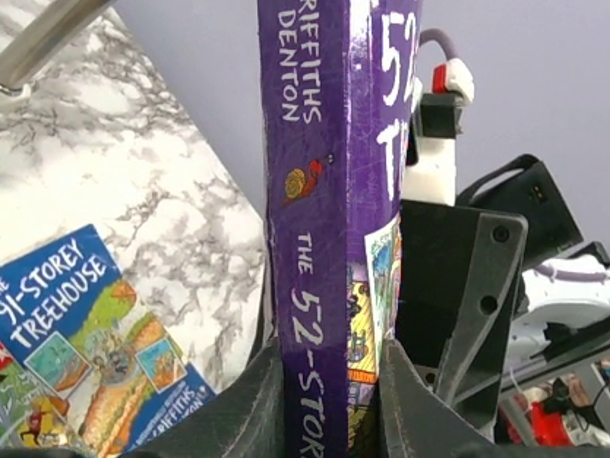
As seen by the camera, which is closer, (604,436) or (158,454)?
(158,454)

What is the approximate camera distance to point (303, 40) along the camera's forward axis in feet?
0.347

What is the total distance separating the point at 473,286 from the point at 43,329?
32.3 cm

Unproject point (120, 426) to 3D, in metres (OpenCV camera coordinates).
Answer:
(-0.140, 0.151, 0.439)

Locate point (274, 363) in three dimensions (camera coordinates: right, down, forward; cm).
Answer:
(-0.6, 2.8, 11.9)

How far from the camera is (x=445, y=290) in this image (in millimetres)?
276

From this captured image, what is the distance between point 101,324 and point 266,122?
40.7cm

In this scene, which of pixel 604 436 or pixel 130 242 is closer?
pixel 130 242

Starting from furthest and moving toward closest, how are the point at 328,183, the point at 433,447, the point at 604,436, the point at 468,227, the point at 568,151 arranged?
the point at 604,436 > the point at 568,151 > the point at 468,227 > the point at 328,183 > the point at 433,447

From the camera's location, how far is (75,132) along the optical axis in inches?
24.02

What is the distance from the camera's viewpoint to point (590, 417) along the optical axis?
1.358 metres

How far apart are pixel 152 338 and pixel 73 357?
3.17 inches

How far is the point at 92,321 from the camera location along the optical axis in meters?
0.469

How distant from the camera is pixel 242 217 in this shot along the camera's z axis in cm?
79.6

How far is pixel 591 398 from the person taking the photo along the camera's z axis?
0.801 meters

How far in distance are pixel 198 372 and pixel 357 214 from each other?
503mm

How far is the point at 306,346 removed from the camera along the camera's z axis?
114 mm

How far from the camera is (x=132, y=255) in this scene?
0.587m

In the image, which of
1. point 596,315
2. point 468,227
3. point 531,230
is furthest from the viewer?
point 596,315

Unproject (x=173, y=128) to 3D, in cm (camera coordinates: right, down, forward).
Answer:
(-16.7, -12.8, 76.9)

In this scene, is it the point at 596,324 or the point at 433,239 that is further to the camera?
the point at 596,324

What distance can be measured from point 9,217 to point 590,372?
756 mm

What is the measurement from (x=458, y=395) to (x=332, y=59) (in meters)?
0.178
